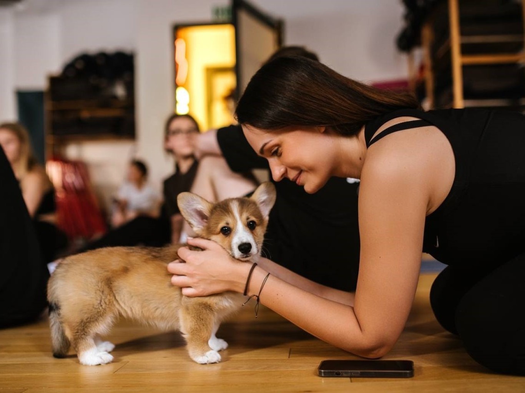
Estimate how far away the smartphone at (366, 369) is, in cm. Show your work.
Opposite edges: (317, 368), (414, 369)
True size across the view ≈ 26.0 cm
Apparent size = sqrt((414 - 317)^2 + (369 - 368)^2) = 97 px
Focal length ≈ 500 px
Depth = focal length * true size / apparent size = 500 * 26.0 / 97 = 134.0 cm
